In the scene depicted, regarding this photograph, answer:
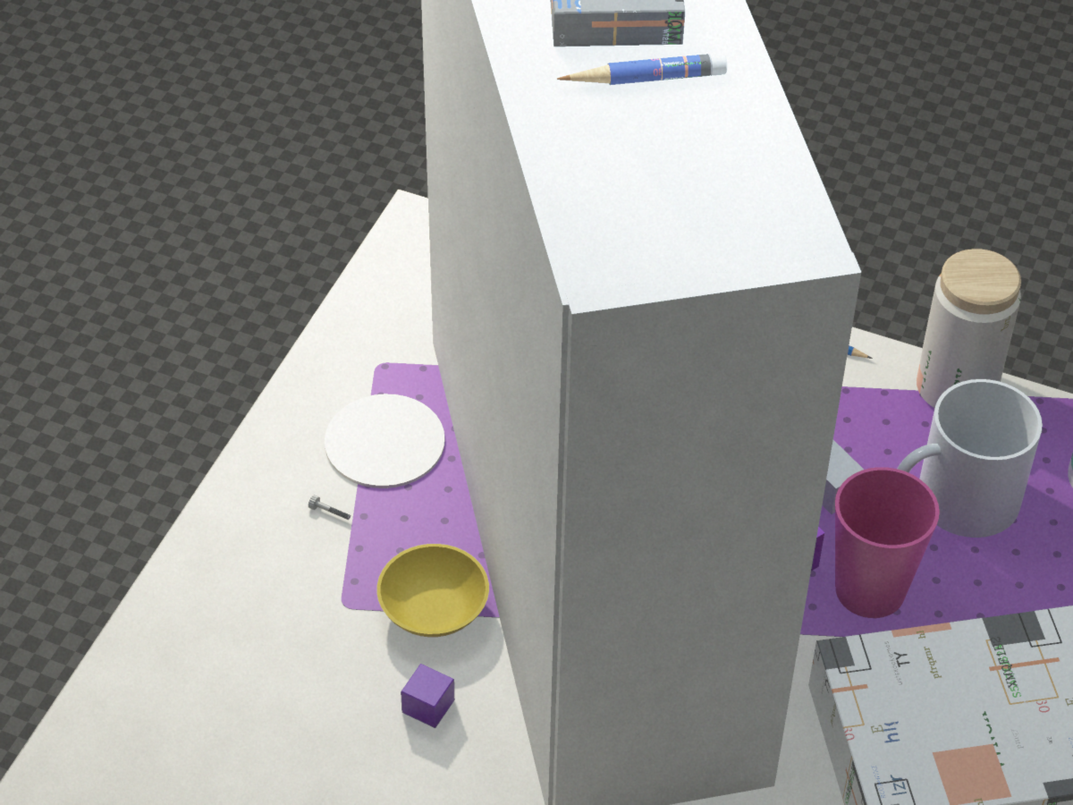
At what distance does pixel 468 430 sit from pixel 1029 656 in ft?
1.581

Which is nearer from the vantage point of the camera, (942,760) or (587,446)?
(587,446)

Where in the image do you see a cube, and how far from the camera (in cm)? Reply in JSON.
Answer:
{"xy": [427, 696], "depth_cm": 175.1}

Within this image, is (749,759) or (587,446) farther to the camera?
(749,759)

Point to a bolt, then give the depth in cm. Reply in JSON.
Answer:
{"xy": [316, 504], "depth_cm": 190.4}

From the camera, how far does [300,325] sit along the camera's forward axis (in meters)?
2.914

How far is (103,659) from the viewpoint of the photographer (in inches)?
71.13

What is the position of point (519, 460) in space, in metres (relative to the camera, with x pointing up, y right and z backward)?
(-0.040, -0.011, -1.576)

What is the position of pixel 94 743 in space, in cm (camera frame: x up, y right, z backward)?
(-26.3, -34.1, -175.5)

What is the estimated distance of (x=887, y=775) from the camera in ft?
5.485

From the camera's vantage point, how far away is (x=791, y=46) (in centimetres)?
329.2

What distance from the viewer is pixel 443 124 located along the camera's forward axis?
172.2 centimetres

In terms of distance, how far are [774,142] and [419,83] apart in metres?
1.885

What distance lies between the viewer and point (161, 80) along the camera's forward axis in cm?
322.6

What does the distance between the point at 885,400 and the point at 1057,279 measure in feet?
3.506

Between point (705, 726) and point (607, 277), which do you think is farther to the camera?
point (705, 726)

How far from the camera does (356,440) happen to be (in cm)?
195.4

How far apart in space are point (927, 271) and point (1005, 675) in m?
1.326

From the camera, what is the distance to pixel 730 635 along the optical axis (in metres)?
1.571
